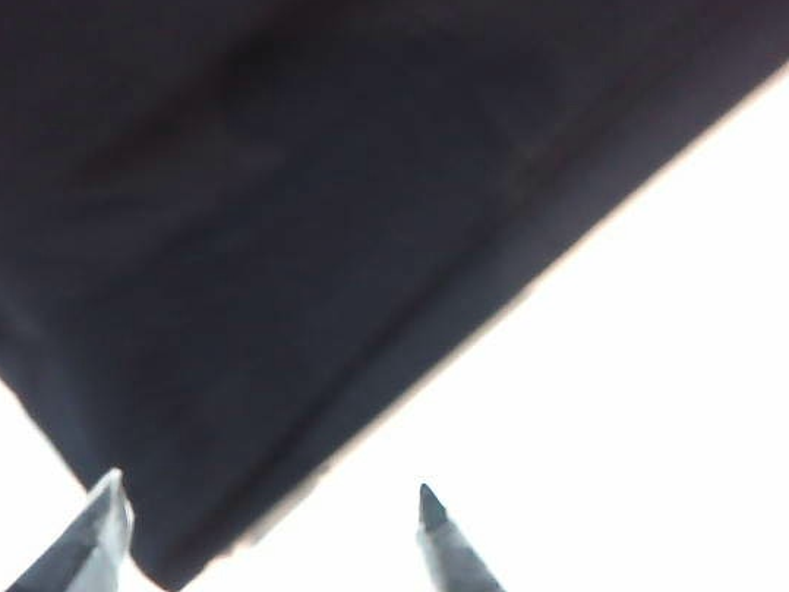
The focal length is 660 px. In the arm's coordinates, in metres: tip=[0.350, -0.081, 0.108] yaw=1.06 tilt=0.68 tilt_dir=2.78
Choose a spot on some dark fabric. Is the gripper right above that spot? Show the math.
Dark fabric: pixel (211, 153)
Where the gripper would land: (328, 441)
Offset right in the picture ≈ -0.033 m
Offset up in the picture ≈ 0.075 m
Picture right, in the arm's axes = (cos(yaw), sin(yaw)) = (cos(1.06), sin(1.06)) = (0.489, 0.872)
Picture up, in the arm's axes = (-sin(yaw), cos(yaw)) = (-0.872, 0.489)
Move = offset right · picture right + offset up · picture up = -0.033 · (0.489, 0.872) + 0.075 · (-0.872, 0.489) = (-0.082, 0.008) m
Goal = tip + move = (0.350, -0.081) + (-0.082, 0.008) = (0.268, -0.073) m
Length of the move = √((-0.082)² + 0.008²) = 0.082 m
Lined up (within 0.02 m)? 0.082 ≥ 0.02, so no
